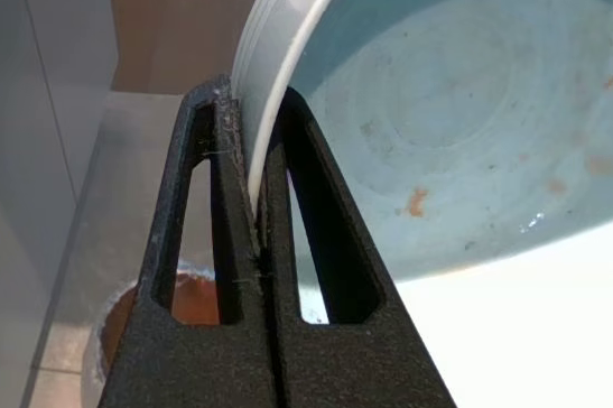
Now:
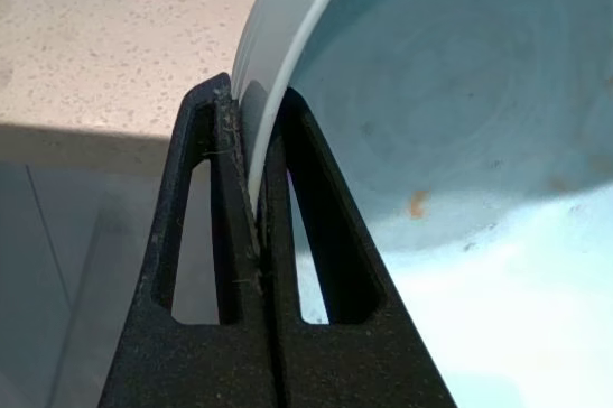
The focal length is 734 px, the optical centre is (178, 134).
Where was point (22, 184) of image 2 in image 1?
[34, 54]
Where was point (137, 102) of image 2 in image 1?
out of view
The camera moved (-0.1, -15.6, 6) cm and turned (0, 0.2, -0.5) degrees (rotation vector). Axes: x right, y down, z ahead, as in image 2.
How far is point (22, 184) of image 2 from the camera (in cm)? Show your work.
In image 1: (34, 54)
Lens distortion: small
Without the rotation = (34, 54) rotated by (0, -0.2, 0.5) degrees = (32, 53)
Shift in y = 53 − 184 = -131 px
Pixels from centre = 53 − 134 = -81 px
Depth = (focal length × move down − pixels from centre × move ahead) ÷ shift = (734 × (-15.6) − (-81) × 6) ÷ (-131) = (-11450.4 − (-486)) ÷ (-131) = -10964.4 ÷ (-131) = 83.7 cm
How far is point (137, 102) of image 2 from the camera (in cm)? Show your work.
In image 1: out of view, so can't triangulate
Depth by eye ≈ 41.8 cm
